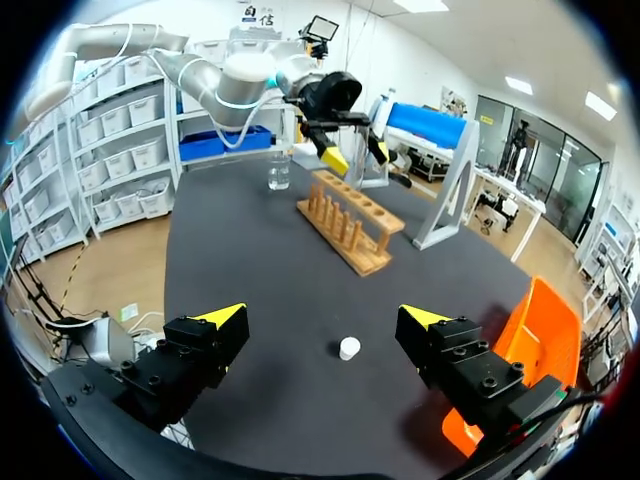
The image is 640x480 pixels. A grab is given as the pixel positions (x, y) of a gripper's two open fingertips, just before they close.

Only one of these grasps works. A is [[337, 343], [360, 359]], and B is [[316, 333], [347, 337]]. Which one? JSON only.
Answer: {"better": "A", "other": "finger_hits_object"}

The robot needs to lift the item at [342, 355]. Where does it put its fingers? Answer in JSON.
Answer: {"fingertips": [[330, 345], [364, 359]]}

